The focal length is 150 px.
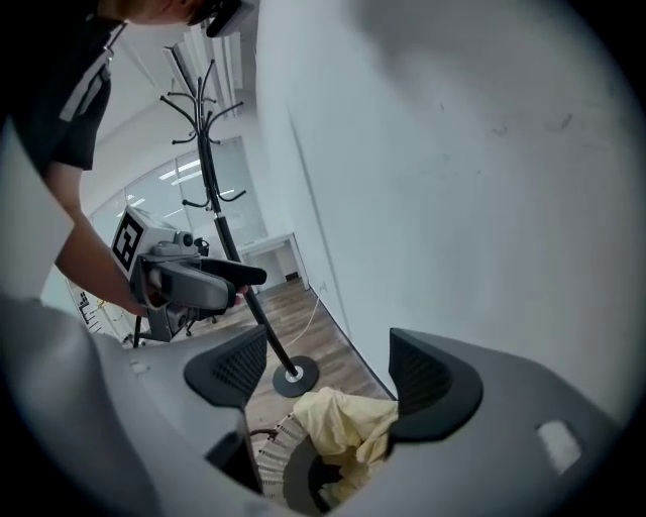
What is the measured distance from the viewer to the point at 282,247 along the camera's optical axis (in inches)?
86.09

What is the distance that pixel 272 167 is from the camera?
168.0cm

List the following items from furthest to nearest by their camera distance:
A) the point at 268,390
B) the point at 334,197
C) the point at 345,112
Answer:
the point at 268,390 → the point at 334,197 → the point at 345,112

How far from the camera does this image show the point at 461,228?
0.151 meters

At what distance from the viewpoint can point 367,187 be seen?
0.298 meters

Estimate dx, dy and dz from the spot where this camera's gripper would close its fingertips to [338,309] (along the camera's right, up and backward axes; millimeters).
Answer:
(78, -286, -787)

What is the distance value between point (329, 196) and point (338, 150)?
16.5cm

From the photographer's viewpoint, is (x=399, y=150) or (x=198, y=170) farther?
(x=198, y=170)

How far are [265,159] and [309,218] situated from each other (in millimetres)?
1754

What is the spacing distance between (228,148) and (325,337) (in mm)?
2620

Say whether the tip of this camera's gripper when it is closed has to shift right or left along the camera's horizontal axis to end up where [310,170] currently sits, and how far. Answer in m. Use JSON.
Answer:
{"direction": "left", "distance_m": 0.060}

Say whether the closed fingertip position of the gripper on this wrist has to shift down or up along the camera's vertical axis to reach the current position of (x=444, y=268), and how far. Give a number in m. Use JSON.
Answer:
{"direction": "up", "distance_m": 0.032}

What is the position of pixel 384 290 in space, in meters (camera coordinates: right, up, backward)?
(0.147, -0.094, -0.374)

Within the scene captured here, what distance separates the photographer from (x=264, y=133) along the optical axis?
1.433 metres

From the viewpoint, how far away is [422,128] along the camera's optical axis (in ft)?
0.473

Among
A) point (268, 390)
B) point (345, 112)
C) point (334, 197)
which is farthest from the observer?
point (268, 390)

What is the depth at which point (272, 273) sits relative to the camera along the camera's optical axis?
222.1 cm

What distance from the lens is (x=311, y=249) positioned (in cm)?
107.9

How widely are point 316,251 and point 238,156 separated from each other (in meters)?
2.007

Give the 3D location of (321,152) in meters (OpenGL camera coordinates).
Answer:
(-0.017, 0.319, -0.433)

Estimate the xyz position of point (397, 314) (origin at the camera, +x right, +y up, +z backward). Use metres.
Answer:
(0.175, -0.152, -0.347)

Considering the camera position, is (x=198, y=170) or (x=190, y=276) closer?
(x=190, y=276)

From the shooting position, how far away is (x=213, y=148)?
5.348 feet

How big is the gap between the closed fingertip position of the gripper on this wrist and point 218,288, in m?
0.088

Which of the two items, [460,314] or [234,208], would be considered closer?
[460,314]

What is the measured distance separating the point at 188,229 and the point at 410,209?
8.586 feet

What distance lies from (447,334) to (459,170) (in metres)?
0.259
